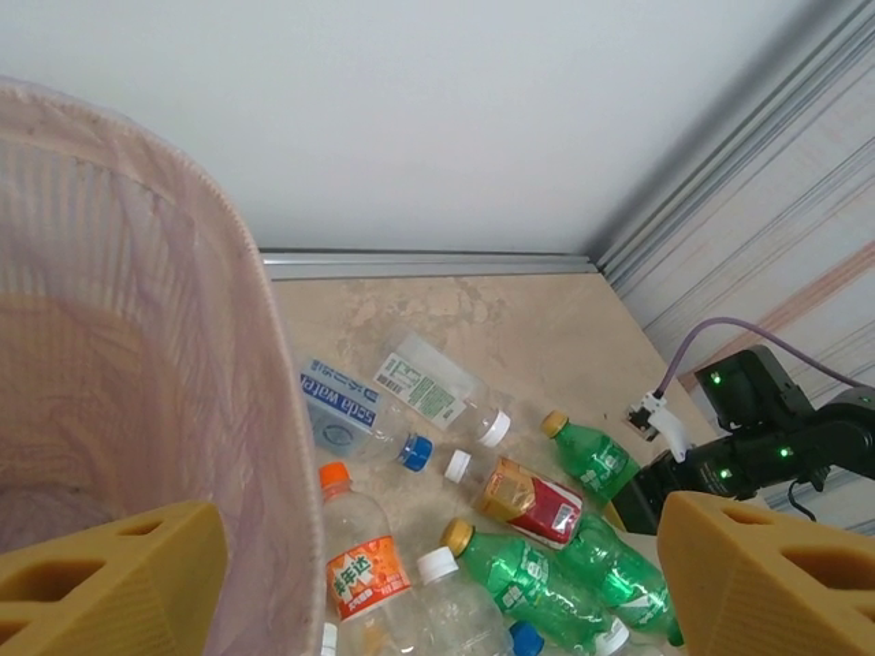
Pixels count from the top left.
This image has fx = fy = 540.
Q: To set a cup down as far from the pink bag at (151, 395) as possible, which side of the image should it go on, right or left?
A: Right
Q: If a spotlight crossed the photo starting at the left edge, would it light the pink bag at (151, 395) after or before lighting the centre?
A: Before
